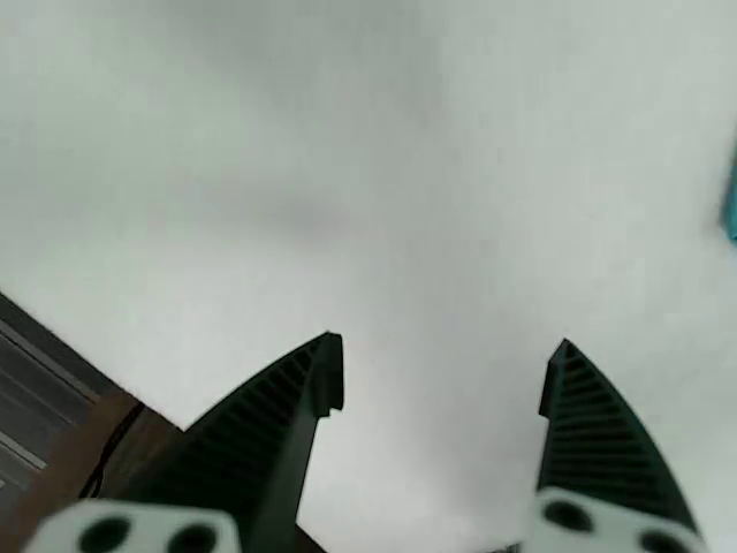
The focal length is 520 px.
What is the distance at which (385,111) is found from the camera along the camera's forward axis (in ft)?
0.511

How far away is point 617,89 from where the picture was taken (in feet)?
0.505

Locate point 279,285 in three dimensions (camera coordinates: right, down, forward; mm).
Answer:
(-30, 3, 177)

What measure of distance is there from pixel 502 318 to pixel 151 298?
0.400 ft

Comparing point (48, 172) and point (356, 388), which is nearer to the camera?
point (48, 172)

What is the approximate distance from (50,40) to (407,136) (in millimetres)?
105

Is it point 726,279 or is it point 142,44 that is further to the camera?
point 726,279

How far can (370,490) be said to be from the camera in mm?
214

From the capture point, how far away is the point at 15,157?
0.160 m

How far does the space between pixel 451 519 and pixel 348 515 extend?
44 millimetres

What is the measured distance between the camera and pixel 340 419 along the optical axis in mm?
200

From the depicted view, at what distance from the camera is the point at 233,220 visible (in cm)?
16.8

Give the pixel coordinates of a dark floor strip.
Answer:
(46, 427)

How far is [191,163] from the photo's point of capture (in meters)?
0.161

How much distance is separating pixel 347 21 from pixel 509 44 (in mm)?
47

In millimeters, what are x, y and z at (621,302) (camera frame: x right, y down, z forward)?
(88, 9, 181)

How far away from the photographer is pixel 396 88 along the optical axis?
0.504 ft

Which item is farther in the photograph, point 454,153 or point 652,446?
point 454,153
